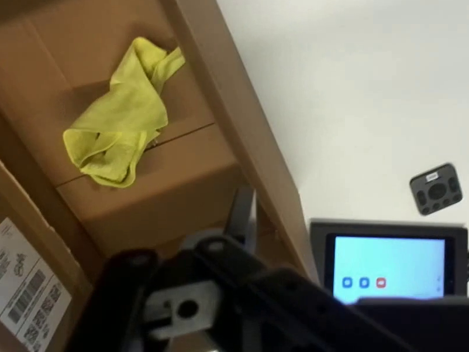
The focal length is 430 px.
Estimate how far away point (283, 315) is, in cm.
8.3
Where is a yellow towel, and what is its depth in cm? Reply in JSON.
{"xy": [128, 106], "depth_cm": 57.3}
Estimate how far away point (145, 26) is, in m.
0.588
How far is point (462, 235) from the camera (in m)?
0.801
